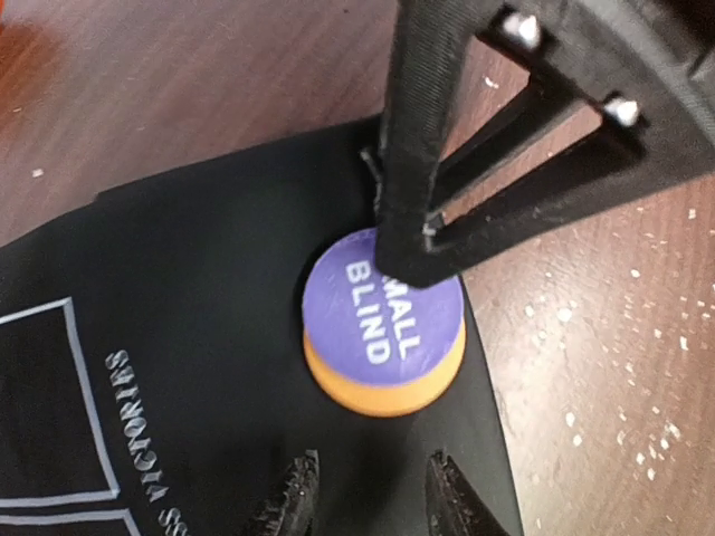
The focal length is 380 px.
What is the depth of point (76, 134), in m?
0.123
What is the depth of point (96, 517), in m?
0.093
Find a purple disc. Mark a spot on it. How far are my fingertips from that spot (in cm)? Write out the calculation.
Where the fingertips would meet: pixel (371, 470), depth ≈ 9.3 cm
Purple disc: pixel (378, 329), depth ≈ 10.6 cm
Ahead = object depth − fingertip depth = 10.6 − 9.3 = 1.3 cm
Right of the fingertips ≈ 0.2 cm
Down from the fingertips ≈ -3.8 cm
Total distance = √(ahead² + right² + down²) = √(1.3² + 0.2² + (-3.8)²) = 4.0 cm
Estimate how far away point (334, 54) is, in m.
0.138
